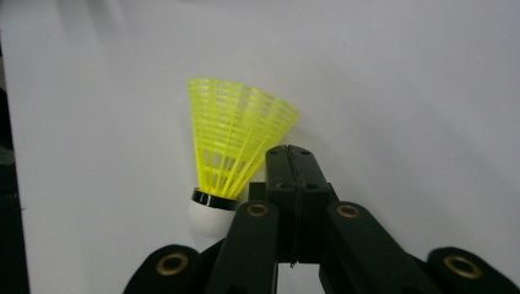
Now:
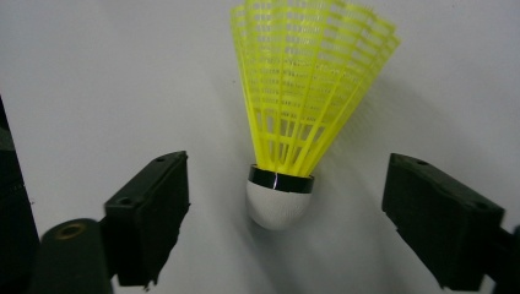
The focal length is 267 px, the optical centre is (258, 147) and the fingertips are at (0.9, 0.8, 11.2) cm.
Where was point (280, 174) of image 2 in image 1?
[212, 195]
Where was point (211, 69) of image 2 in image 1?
[179, 113]
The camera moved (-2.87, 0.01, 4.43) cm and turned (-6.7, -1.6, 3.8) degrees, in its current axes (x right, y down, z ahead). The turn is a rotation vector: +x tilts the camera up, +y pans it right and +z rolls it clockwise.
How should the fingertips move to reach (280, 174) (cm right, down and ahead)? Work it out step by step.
Same point in image 1: (212, 195)
Lens distortion: small
Corrected for the turn = (212, 195) rotated by (6.7, 1.6, -3.8) degrees = (222, 166)
Shift in x = 222 - 280 = -58 px
Pixels from centre = 222 - 258 = -36 px
Depth = (focal length · move right - pixels from centre · move ahead) / shift = (267 · (-2.87) - (-36) · 4.43) / (-58) = (-766.29 - (-159.48)) / (-58) = -606.81 / (-58) = 10.5 cm
Right of the camera = (x - centre x) · depth / focal length = (280 - 258) · 10.5 / 267 = 0.9 cm
Down from the camera = (y - centre y) · depth / focal length = (174 - 147) · 10.5 / 267 = 1.1 cm
From the fingertips = (right, down, depth) - fingertips = (0.9, 1.1, 10.5) - (0.9, 0.8, 11.2) = (0.0, 0.3, -0.7) cm
Between the fingers? yes
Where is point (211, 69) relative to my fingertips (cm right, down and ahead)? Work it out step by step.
Same point in image 1: (179, 113)
Lens distortion: small
Corrected for the turn = (179, 113) rotated by (6.7, 1.6, -3.8) degrees = (182, 86)
Shift in x = 182 - 211 = -29 px
Pixels from centre = 182 - 258 = -76 px
Depth = (focal length · move right - pixels from centre · move ahead) / shift = (267 · (-2.87) - (-76) · 4.43) / (-29) = (-766.29 - (-336.68)) / (-29) = -429.61 / (-29) = 14.8 cm
Right of the camera = (x - centre x) · depth / focal length = (211 - 258) · 14.8 / 267 = -2.6 cm
Down from the camera = (y - centre y) · depth / focal length = (69 - 147) · 14.8 / 267 = -4.3 cm
From the fingertips = (right, down, depth) - fingertips = (-2.6, -4.3, 14.8) - (0.9, 0.8, 11.2) = (-3.5, -5.1, 3.6) cm
Between the fingers? no
